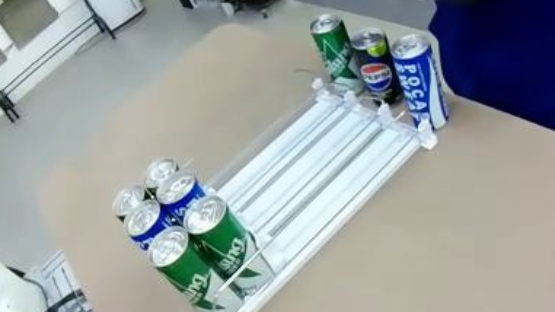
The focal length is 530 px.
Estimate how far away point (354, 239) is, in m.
0.646
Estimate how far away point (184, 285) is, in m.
0.547
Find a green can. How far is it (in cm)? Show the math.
Pixel: (211, 225)
Edge pixels: (210, 258), (246, 230)
Span in pixels = √((246 - 210)² + (258 - 230)²) = 46 px
Real span ≈ 5.0 cm
Depth = focal length · real span / span in pixels = 530 · 5.0 / 46 = 57.6 cm
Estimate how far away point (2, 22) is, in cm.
355.3
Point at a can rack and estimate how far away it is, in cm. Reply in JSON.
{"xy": [312, 169], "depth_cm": 74.8}
